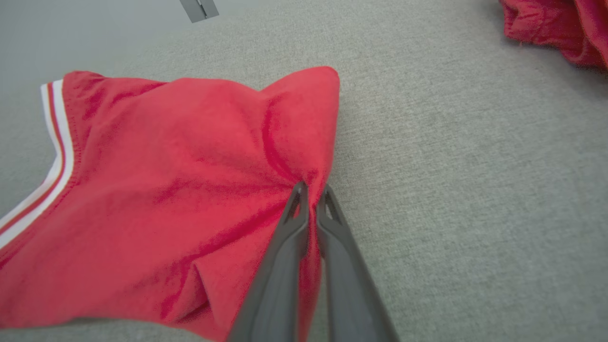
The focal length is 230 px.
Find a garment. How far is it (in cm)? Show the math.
Position in the image: (166, 180)
Opposite edges: (159, 323), (174, 81)
Apparent size = √((174 − 159)² + (323 − 81)²) = 242 px
Actual size ≈ 13.3 cm
Distance = focal length × actual size / apparent size = 230 × 13.3 / 242 = 12.6 cm
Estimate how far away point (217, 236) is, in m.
0.110
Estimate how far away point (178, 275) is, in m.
0.108
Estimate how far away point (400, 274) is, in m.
0.103
